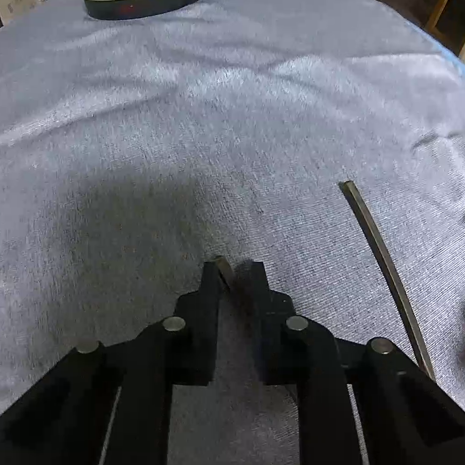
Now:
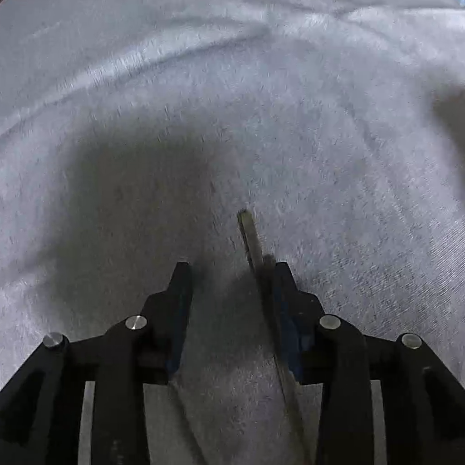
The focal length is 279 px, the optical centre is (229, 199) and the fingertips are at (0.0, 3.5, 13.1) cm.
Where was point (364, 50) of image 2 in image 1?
[284, 105]
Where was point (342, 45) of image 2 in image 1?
[257, 101]
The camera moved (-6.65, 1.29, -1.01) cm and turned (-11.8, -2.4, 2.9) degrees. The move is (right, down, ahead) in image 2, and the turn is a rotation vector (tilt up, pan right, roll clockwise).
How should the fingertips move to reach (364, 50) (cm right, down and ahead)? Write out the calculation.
Match in image 1: (284, 105)
Lens distortion: too large to triangulate
Depth by eye ≈ 18.3 cm
Right of the camera ≈ 11.0 cm
Down from the camera ≈ -12.1 cm
Offset = (right, down, depth) - fingertips = (11.0, -12.1, 18.3) - (0.0, 3.5, 13.1) = (11.0, -15.6, 5.2) cm
Between the fingers? no
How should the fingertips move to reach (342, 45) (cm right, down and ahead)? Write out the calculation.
Match in image 1: (257, 101)
Lens distortion: too large to triangulate
Depth by eye ≈ 18.3 cm
Right of the camera ≈ 8.9 cm
Down from the camera ≈ -12.2 cm
Offset = (right, down, depth) - fingertips = (8.9, -12.2, 18.3) - (0.0, 3.5, 13.1) = (8.9, -15.7, 5.2) cm
Between the fingers? no
